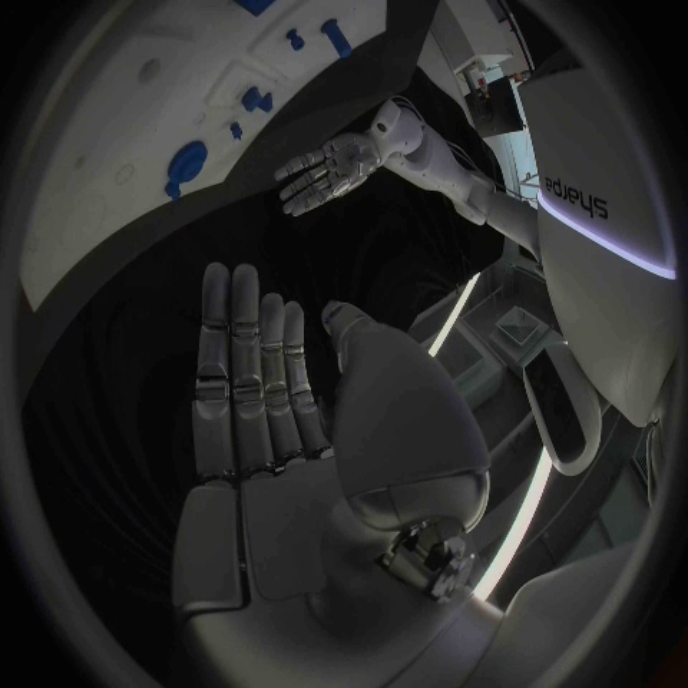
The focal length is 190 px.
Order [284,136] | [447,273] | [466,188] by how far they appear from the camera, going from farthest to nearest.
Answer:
[447,273] → [466,188] → [284,136]

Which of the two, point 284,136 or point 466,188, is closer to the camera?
point 284,136

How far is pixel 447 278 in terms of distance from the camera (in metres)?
1.34

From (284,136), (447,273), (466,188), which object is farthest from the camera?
(447,273)

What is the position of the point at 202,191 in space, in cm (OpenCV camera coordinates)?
(-23.3, -20.8, 24.1)

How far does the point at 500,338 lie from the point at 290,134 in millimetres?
2846

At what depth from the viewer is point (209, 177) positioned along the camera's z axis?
8.82 inches

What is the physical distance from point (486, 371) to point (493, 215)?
2082 millimetres

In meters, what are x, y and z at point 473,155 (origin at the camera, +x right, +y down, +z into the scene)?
(0.879, -0.980, 0.840)

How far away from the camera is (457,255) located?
1239mm

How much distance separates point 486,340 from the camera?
2.13 metres

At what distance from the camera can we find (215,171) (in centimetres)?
22.2

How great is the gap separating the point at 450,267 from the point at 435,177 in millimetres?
1155

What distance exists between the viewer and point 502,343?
1.98m

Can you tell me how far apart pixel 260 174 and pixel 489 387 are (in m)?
2.58

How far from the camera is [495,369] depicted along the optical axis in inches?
73.36

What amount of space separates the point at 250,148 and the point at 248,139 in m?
0.03

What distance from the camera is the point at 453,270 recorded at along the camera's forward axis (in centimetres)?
132.3

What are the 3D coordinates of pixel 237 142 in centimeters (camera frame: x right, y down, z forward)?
(-15.0, -23.6, 20.0)

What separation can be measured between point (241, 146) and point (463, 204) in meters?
0.55

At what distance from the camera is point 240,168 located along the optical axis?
0.914ft

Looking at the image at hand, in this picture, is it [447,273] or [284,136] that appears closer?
[284,136]
